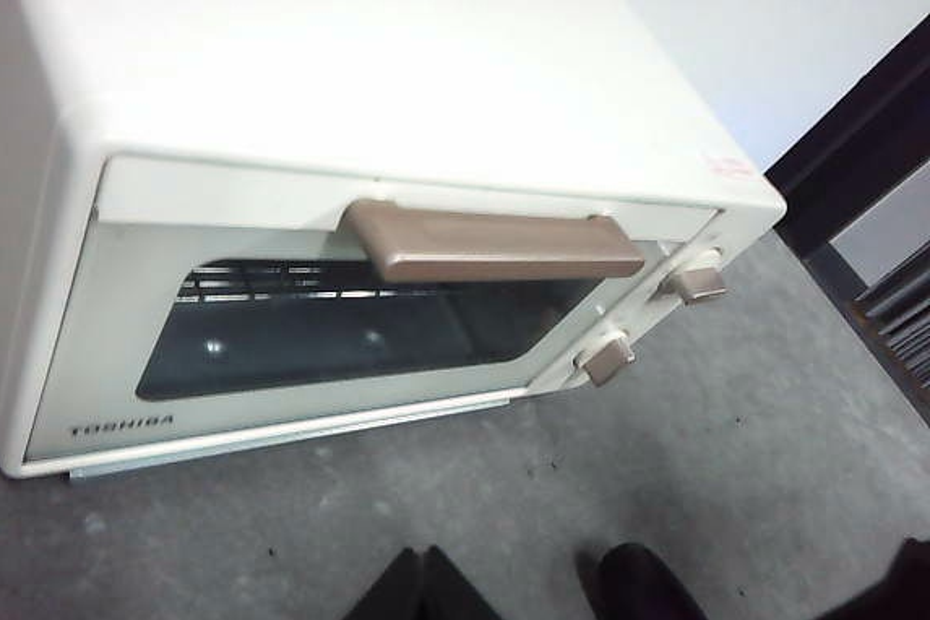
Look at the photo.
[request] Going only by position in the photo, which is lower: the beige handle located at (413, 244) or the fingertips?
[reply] The fingertips
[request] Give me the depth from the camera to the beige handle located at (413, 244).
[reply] ~23.3 cm
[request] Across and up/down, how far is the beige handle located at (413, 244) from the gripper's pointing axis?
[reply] Left 0.4 cm, up 3.3 cm
